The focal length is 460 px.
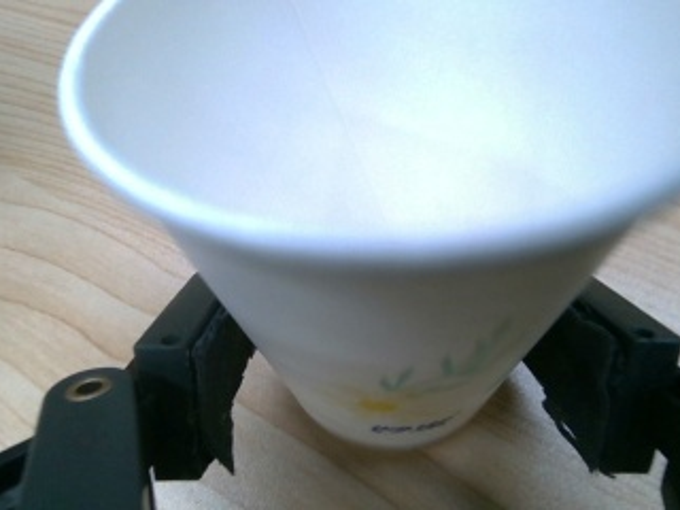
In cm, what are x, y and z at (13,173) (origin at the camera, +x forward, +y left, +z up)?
(16.3, 11.5, 2.9)

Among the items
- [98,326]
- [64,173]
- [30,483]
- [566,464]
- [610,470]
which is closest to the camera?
[30,483]

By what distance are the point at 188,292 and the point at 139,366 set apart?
1.9cm

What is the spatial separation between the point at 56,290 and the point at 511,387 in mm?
129

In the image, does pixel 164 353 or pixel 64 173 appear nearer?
pixel 164 353

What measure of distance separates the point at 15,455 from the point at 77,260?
0.301 feet

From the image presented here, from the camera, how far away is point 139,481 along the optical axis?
0.049 m

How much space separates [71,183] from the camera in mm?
158

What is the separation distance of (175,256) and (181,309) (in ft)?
0.213

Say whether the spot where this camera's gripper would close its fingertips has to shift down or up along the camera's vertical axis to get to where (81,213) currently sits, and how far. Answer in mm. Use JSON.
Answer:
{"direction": "up", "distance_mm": 20}

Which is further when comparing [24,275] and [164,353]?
[24,275]

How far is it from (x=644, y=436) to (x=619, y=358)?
13mm

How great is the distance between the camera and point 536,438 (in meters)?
0.104

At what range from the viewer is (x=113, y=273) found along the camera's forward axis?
0.450ft

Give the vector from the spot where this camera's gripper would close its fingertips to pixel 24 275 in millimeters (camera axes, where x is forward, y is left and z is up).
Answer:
(28, 106, 0)

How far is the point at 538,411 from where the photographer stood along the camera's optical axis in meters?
0.107

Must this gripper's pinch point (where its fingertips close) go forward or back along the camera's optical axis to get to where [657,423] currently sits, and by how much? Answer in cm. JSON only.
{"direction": "back", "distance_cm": 4.5}

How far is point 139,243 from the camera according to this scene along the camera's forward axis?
14.2 cm

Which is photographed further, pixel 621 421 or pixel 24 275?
pixel 24 275

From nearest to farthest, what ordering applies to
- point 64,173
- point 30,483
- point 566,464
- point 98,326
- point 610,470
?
point 30,483
point 610,470
point 566,464
point 98,326
point 64,173

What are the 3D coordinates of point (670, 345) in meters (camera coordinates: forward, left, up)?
(0.064, -0.047, -0.013)

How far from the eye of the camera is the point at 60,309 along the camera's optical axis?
132 mm

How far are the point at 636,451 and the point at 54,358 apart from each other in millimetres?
134

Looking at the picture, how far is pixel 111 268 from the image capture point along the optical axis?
0.138 metres

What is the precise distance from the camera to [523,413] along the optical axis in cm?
10.7

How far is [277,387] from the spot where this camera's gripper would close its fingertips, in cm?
3.7

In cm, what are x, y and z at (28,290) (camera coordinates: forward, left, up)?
(13.7, 9.2, -1.0)
